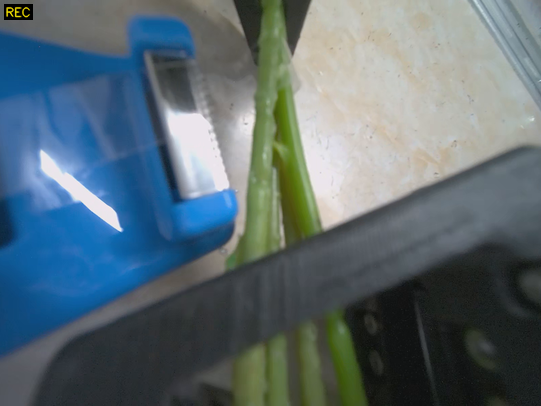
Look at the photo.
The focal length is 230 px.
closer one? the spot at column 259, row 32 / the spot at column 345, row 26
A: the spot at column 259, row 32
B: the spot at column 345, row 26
A
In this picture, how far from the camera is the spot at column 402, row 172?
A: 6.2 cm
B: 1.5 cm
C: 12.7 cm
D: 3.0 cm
C
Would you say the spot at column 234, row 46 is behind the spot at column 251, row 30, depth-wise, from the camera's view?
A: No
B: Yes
B
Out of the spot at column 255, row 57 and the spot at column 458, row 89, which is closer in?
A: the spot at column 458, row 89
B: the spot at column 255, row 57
B
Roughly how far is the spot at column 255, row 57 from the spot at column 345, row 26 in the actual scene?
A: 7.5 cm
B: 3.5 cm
A
